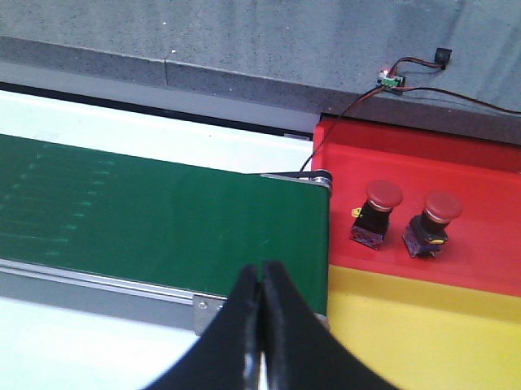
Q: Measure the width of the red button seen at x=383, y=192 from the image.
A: 4 centimetres.
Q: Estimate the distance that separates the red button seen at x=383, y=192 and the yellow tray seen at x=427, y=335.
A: 14 centimetres.
